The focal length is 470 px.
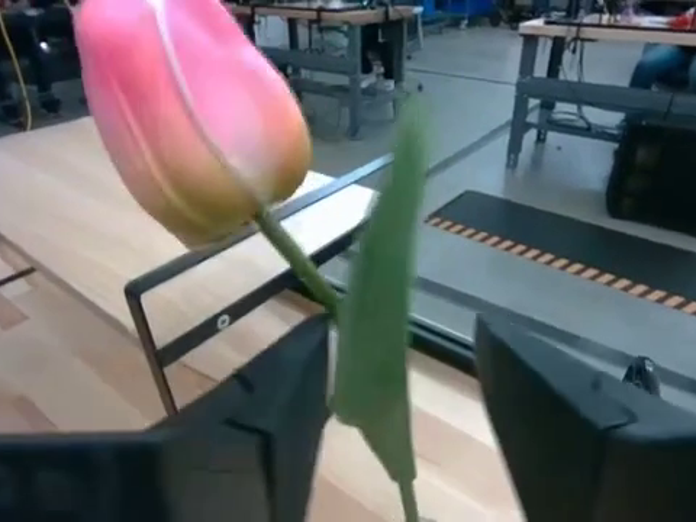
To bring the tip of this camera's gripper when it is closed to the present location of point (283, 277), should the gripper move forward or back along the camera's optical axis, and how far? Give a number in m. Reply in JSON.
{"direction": "forward", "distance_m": 0.159}

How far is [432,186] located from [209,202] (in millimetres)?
2701

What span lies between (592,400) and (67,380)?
17.25 inches

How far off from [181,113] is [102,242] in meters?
0.245

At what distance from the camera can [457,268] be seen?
2.009m

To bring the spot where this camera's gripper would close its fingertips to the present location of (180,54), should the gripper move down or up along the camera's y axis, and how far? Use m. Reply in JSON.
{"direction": "up", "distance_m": 0.057}

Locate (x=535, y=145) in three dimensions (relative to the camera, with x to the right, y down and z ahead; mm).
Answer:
(1316, -808, 3222)

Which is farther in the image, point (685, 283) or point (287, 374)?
point (685, 283)

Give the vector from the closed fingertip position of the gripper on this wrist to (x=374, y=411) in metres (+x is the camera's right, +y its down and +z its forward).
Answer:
(-0.009, 0.018, 0.002)

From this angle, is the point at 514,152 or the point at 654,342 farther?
the point at 514,152

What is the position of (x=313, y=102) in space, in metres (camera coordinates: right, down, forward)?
(-0.269, -1.272, 3.767)

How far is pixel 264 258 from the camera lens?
10.78 inches

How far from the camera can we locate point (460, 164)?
9.791 ft

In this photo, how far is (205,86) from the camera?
9.4 cm

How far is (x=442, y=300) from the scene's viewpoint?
6.016 feet

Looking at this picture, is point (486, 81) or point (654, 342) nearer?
point (654, 342)

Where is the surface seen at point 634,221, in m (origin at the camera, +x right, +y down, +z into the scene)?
(1.469, -0.205, 2.332)

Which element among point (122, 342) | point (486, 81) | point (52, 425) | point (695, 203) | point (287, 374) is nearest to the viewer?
point (287, 374)

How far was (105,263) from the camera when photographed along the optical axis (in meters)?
0.280

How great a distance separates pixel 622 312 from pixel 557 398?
196.3 centimetres

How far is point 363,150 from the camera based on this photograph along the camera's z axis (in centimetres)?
322.9

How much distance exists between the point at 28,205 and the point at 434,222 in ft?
6.972

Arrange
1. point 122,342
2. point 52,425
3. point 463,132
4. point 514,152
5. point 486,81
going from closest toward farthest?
point 52,425 < point 122,342 < point 514,152 < point 463,132 < point 486,81

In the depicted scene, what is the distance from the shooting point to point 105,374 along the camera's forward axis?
40.5 centimetres

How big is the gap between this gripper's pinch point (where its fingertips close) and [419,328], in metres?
0.318

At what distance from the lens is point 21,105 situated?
11.887 feet

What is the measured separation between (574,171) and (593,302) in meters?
1.341
